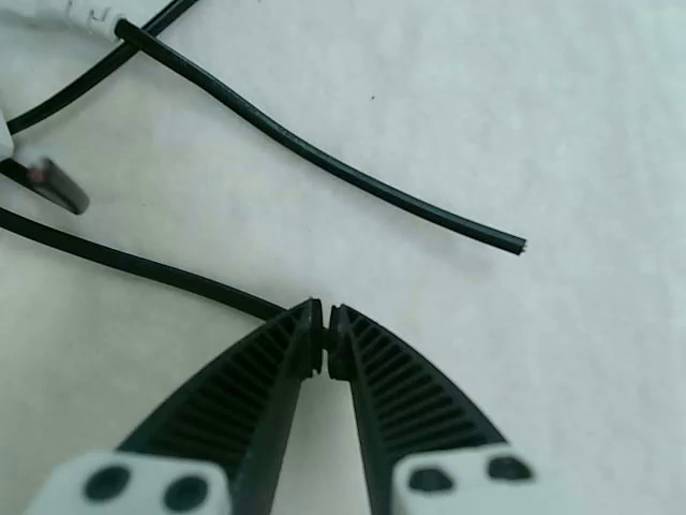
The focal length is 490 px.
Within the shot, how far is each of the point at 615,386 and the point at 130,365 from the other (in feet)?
0.423

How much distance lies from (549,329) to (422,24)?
9.1 cm

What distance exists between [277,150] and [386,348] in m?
0.065

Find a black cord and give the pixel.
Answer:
(151,269)

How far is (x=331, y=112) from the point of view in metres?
0.138

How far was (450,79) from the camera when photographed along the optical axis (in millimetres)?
136

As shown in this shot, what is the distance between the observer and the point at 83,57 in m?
0.146

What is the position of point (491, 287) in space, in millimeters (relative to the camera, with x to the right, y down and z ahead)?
(41, 9, 130)

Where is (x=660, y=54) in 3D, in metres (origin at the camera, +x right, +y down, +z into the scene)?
(0.088, -0.054, 0.132)

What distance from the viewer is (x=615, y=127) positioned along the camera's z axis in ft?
0.431

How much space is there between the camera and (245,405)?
94 millimetres

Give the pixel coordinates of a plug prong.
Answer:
(54,186)

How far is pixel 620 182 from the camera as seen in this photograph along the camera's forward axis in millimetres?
130

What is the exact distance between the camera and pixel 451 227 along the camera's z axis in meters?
0.131

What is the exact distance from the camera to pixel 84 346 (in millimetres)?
137

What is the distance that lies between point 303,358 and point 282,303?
2.1cm
